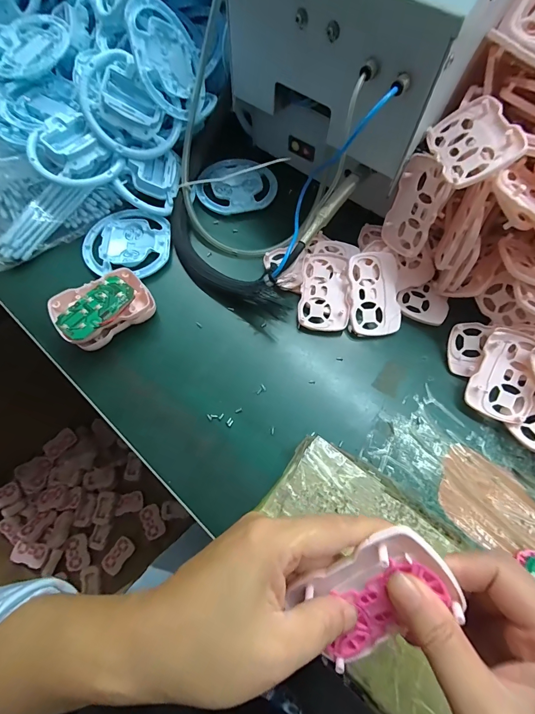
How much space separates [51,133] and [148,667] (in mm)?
479

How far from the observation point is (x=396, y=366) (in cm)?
34.9

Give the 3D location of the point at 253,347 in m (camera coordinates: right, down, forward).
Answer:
(-0.015, -0.010, 0.353)

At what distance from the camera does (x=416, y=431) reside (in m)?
0.323

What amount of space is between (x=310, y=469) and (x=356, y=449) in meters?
0.057

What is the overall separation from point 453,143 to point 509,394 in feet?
0.764

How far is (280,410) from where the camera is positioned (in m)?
0.327

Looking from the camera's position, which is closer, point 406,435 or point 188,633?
point 188,633

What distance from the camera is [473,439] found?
32.1 centimetres

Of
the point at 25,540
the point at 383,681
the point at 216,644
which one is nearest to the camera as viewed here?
the point at 216,644

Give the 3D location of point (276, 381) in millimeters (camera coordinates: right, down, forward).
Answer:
(9, 25, 339)

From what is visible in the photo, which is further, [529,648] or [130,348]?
[130,348]

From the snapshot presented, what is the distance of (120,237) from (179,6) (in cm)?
30.0

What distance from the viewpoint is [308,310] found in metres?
0.363

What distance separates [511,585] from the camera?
0.499 feet

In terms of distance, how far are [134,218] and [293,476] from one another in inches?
14.13

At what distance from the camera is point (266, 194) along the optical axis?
43.5 cm

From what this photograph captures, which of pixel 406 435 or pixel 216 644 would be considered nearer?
pixel 216 644

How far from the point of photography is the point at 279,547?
15.6 centimetres

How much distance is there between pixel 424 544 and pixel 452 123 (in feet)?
1.120

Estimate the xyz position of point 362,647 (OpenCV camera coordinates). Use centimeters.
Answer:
(5.2, 15.9, 18.2)

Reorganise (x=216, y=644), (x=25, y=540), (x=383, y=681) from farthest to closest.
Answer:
(x=25, y=540) → (x=383, y=681) → (x=216, y=644)

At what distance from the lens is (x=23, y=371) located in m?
0.758
